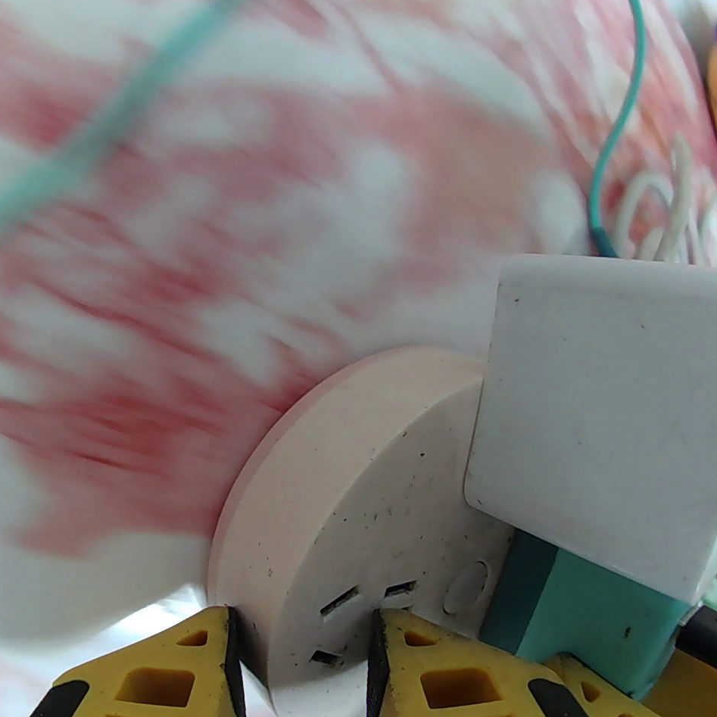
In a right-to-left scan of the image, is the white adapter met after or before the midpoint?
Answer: before
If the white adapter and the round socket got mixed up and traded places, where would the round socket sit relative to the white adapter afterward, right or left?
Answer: right
